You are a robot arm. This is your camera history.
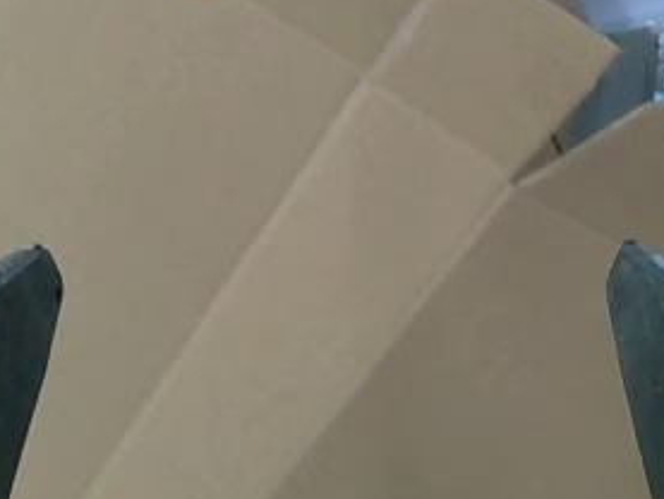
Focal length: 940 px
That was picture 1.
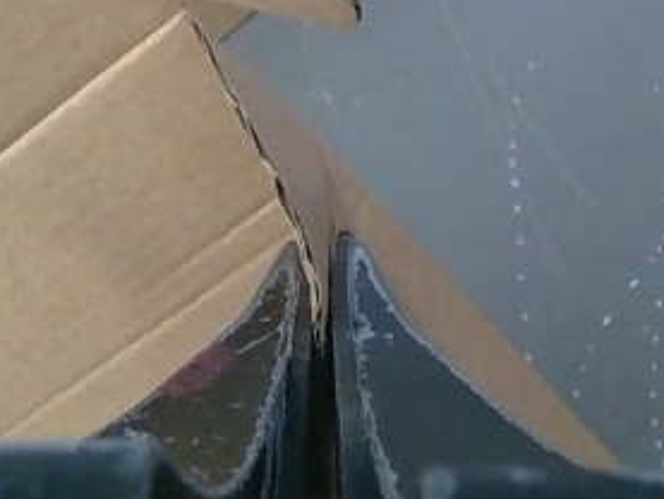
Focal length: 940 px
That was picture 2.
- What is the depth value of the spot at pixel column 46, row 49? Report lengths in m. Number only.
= 0.17
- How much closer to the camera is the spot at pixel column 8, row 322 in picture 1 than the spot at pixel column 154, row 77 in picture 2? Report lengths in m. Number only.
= 0.04
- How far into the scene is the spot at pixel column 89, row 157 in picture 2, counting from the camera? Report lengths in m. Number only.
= 0.18
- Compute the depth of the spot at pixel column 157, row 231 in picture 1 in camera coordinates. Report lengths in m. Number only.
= 0.34
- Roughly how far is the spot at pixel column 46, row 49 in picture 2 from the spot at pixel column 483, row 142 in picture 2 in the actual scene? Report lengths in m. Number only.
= 0.24
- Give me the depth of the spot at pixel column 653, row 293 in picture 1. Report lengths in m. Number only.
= 0.13
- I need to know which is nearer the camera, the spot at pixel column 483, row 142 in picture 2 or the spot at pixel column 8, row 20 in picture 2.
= spot at pixel column 8, row 20 in picture 2
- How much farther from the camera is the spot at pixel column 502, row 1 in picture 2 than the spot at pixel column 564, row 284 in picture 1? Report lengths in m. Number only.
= 0.08
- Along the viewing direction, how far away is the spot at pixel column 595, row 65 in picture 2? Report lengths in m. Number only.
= 0.36
